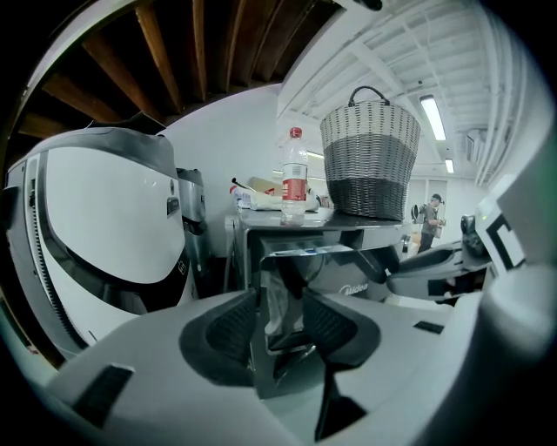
Q: Give the 3D distance separating the point at (190, 150) and the point at (258, 236).
[a] 155.9 cm
[b] 337.6 cm
[c] 731.4 cm
[d] 1584.4 cm
A: a
Q: The point at (325, 131) vs the point at (258, 176): is the first one nearer the camera?
[a] Yes
[b] No
A: a
Q: Judge whether the point at (258, 236) lies more than 39 cm away from the camera.
[a] Yes
[b] No
A: b
Q: The point at (258, 176) to the point at (325, 131), how far?
[a] 120.2 cm
[b] 42.6 cm
[c] 201.9 cm
[d] 71.5 cm
A: a
